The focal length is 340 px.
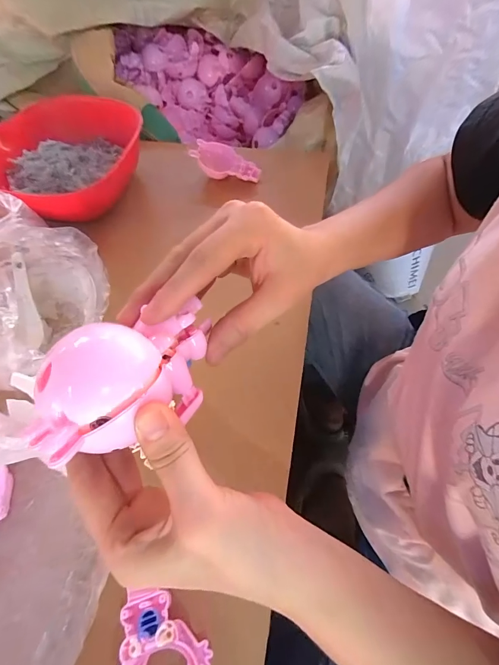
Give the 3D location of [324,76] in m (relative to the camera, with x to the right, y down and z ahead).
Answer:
(0.108, -0.367, 0.492)

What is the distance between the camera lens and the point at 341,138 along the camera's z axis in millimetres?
550

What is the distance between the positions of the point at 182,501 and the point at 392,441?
0.917 feet

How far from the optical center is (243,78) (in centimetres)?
70.1

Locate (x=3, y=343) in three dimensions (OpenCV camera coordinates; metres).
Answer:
(-0.251, 0.011, 0.349)

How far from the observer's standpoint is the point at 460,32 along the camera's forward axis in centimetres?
45.8

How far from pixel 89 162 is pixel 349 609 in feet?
1.852

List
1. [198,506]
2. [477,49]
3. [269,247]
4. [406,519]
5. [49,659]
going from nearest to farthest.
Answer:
[198,506] < [269,247] < [49,659] < [406,519] < [477,49]

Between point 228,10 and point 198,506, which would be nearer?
point 198,506

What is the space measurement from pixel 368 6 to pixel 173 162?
0.375 metres

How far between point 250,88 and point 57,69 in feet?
1.215

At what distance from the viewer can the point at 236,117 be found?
702mm

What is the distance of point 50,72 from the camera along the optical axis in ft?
2.051

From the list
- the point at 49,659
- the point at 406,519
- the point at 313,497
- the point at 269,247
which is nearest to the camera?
the point at 269,247

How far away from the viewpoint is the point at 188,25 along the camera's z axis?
691mm

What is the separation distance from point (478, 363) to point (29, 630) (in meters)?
0.393

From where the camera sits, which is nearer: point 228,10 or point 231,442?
point 231,442

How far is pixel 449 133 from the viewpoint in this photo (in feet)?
1.845

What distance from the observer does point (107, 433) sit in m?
0.150

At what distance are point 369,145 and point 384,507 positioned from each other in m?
0.626

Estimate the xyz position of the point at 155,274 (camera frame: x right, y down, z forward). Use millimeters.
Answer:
(-52, -32, 190)

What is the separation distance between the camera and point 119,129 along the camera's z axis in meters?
0.524

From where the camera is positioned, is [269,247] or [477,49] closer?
[269,247]
